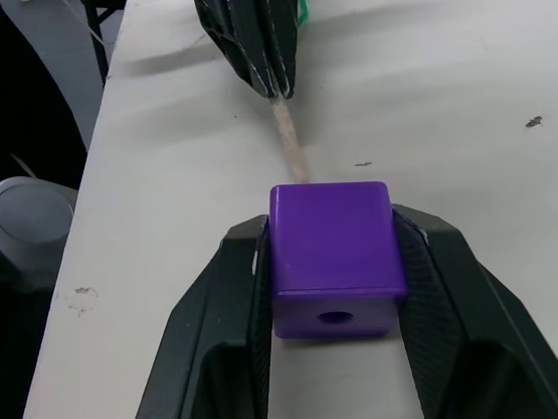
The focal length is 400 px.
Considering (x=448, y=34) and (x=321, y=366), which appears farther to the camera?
(x=448, y=34)

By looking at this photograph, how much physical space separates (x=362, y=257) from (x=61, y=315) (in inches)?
3.37

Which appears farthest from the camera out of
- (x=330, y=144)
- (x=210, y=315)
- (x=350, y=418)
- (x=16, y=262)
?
(x=16, y=262)

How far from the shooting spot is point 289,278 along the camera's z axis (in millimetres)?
80

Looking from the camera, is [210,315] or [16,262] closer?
[210,315]

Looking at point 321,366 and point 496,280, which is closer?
point 496,280

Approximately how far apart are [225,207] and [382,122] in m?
0.062

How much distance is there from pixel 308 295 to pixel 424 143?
7.8 cm

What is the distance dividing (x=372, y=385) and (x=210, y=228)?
0.062 meters

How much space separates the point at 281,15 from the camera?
116mm

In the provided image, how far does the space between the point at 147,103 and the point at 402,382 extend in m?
0.137

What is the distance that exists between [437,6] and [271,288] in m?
0.163

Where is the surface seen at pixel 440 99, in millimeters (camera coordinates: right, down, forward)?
(59, -40, 141)

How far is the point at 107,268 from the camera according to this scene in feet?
0.391

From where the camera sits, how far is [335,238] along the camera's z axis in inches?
3.33

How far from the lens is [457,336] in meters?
0.061

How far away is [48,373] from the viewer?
103 millimetres

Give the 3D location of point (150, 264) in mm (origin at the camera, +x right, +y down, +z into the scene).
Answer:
(-38, 16, 118)

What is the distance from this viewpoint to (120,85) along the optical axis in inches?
6.81

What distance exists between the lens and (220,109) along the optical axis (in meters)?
0.153

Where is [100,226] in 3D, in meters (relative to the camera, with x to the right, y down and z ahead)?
(-0.057, 0.005, 0.129)

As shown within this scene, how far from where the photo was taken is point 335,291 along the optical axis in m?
0.077

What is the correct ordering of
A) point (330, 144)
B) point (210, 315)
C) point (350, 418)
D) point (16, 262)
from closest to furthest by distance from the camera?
point (210, 315), point (350, 418), point (330, 144), point (16, 262)
